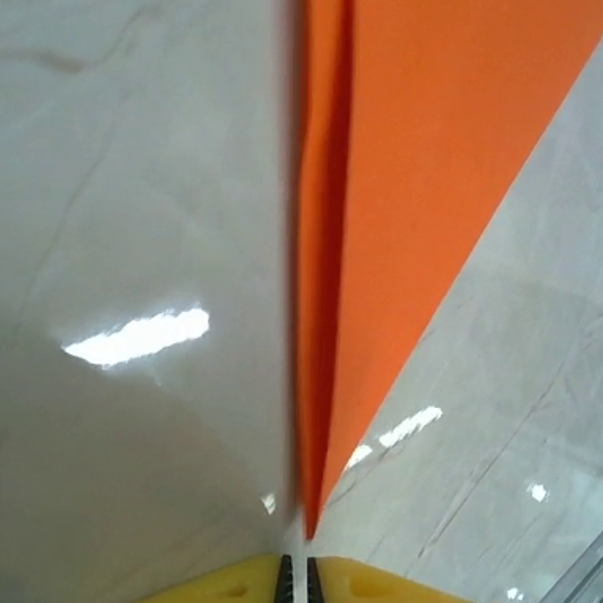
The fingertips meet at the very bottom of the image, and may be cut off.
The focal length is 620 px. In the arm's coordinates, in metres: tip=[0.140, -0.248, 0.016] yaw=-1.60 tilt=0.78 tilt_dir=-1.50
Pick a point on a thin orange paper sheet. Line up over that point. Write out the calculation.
Thin orange paper sheet: at (440, 74)
Where the gripper would land: (286, 578)
Error right in the picture ≈ 0.027 m
Error up in the picture ≈ 0.072 m
Picture right, in the arm's axes = (cos(yaw), sin(yaw)) = (cos(-1.60), sin(-1.60)) = (-0.029, -1.000)
Picture up, in the arm's axes = (-sin(yaw), cos(yaw)) = (1.000, -0.029)
Move = error right × picture right + error up × picture up = 0.027 × (-0.029, -1.000) + 0.072 × (1.000, -0.029) = (0.071, -0.029) m
Target = tip + move = (0.140, -0.248) + (0.071, -0.029) = (0.211, -0.277) m
Distance to move = √(0.071² + (-0.029)²) = 0.077 m
Lined up before the move (within 0.02 m)? 0.077 ≥ 0.02, so no
